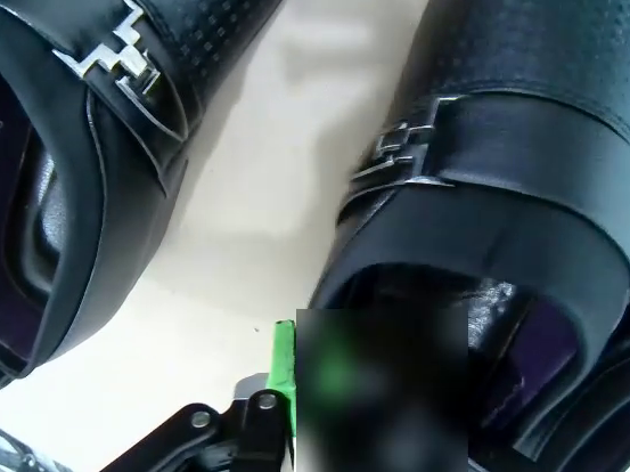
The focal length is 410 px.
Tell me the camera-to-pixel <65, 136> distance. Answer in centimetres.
The range from the camera to pixel <65, 136> is 8.4 cm.
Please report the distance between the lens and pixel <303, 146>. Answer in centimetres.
The depth of pixel <303, 146> is 16.7 cm.
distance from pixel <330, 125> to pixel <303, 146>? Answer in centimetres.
Taking depth into account, pixel <330, 125> and pixel <303, 146> are 1.4 cm apart.
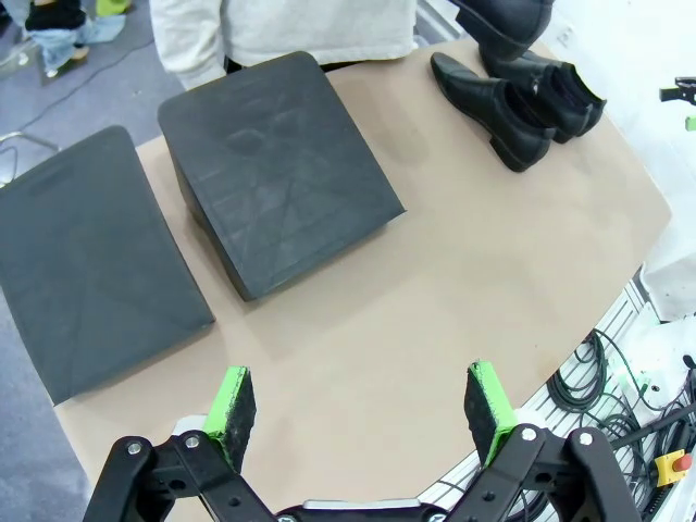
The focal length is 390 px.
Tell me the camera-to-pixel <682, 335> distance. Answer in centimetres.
The range from the camera to pixel <682, 335> is 57.6 cm.
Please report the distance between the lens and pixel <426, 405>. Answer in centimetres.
The depth of pixel <426, 405> is 46.4 cm.
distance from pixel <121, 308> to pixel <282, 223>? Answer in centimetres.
Taking depth into account, pixel <121, 308> and pixel <282, 223> are 19.7 cm apart.
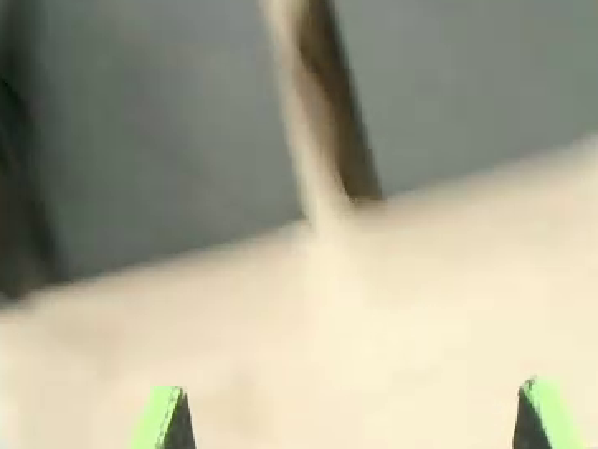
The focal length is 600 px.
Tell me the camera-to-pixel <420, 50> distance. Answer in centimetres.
The range from the camera to pixel <420, 50> is 36.4 cm.
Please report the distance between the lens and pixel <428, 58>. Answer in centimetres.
The depth of pixel <428, 58> is 36.6 cm.
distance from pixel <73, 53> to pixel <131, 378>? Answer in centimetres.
Taking depth into account, pixel <73, 53> and pixel <131, 378> are 21.6 cm apart.
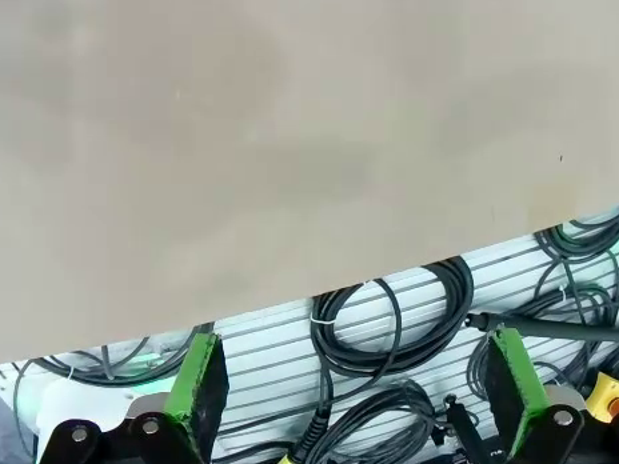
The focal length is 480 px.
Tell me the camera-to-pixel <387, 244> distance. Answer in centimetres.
The range from the camera to pixel <387, 244> is 28.2 cm.
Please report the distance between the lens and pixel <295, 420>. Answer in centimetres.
The depth of pixel <295, 420> is 57.8 cm.
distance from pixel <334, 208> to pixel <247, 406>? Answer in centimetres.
Taking depth into account, pixel <334, 208> and pixel <247, 406> are 38.2 cm apart.
